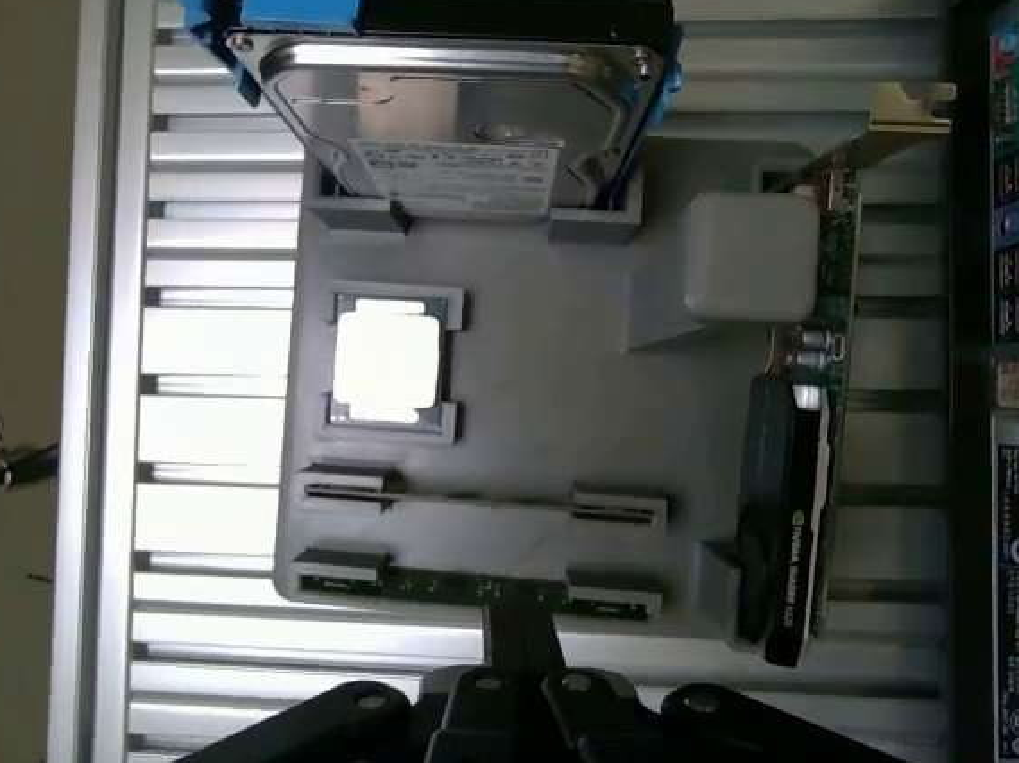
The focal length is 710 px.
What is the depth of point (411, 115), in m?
0.186
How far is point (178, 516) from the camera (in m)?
0.314
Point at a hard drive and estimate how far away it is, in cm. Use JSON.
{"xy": [448, 90], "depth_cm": 16.9}
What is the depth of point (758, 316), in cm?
15.8
